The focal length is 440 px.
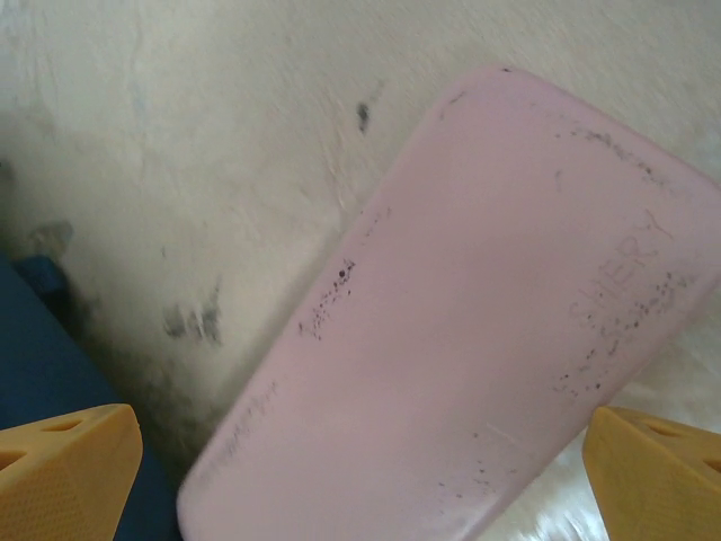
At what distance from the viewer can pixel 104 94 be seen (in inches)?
7.37

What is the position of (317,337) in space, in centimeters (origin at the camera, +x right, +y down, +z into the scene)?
(-1.2, 2.0, 12.6)

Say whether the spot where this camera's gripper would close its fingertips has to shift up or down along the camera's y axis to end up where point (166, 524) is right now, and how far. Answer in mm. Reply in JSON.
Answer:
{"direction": "down", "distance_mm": 53}

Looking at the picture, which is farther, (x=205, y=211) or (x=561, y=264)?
(x=205, y=211)

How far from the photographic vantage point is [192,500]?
0.480 feet

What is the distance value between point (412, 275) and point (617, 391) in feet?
0.176

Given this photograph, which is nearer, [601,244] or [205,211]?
[601,244]

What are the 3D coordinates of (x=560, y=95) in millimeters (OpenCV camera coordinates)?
(48, -40, 103)

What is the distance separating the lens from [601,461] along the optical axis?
0.291 feet

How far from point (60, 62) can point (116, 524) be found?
20.1cm

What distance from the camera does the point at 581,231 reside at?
99 millimetres

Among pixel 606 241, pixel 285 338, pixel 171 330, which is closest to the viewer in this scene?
pixel 606 241

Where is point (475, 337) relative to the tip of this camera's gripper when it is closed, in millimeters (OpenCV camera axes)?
(28, -17, 15)

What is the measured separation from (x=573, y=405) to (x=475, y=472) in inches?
1.17

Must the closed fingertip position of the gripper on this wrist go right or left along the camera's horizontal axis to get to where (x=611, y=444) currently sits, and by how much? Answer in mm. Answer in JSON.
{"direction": "right", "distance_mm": 48}

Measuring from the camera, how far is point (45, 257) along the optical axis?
197 millimetres

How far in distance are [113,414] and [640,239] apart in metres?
0.114

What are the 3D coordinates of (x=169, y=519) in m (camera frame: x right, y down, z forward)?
(-0.065, 0.086, 0.151)

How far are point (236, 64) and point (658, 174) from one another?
0.135 metres

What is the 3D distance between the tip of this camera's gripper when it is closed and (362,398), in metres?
0.027

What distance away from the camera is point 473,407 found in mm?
110

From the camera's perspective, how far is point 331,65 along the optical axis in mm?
141

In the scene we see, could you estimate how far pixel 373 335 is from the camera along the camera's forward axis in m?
0.119

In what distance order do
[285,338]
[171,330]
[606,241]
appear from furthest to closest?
[171,330] > [285,338] > [606,241]

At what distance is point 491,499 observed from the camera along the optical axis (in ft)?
0.358

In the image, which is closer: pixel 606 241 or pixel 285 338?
pixel 606 241

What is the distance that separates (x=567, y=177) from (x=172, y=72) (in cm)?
14.9
